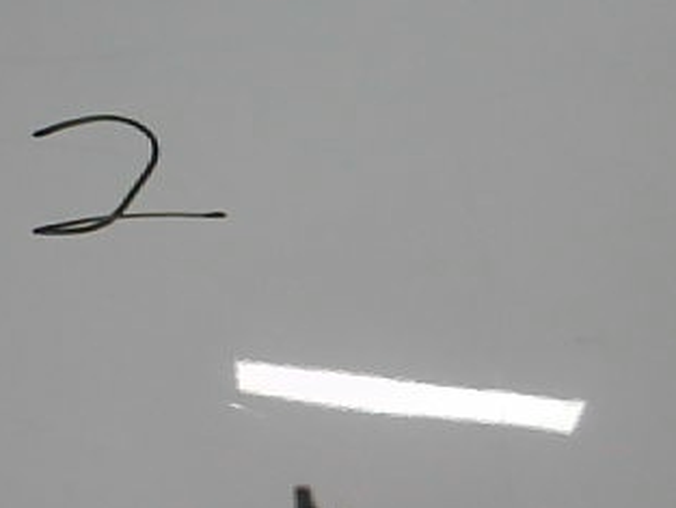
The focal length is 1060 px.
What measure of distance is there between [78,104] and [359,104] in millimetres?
104

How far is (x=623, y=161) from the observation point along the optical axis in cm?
39.4

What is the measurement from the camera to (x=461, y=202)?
0.39 metres

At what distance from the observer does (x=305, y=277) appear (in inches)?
15.10

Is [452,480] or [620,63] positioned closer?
[452,480]

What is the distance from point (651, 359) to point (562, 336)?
0.03 m

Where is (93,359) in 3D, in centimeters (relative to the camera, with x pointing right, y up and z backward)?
(-8.7, -3.8, -37.5)

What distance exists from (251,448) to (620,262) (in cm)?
14.7

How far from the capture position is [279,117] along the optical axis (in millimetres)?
397

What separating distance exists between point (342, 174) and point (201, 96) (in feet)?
0.20

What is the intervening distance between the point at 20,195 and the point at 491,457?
19.4 centimetres

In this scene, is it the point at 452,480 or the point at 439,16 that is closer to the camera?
the point at 452,480

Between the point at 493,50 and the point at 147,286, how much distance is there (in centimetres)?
15.4

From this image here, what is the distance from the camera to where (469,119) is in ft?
1.30

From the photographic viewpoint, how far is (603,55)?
15.81 inches

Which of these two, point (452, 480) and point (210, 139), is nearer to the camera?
point (452, 480)

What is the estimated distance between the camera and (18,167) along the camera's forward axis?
0.39m

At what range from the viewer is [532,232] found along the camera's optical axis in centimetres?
38.8

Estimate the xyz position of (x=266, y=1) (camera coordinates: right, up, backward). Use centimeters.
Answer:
(-2.7, 9.4, -40.5)

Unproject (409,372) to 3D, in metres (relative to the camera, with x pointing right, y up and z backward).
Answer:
(0.025, -0.042, -0.376)

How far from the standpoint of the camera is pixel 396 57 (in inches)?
15.81
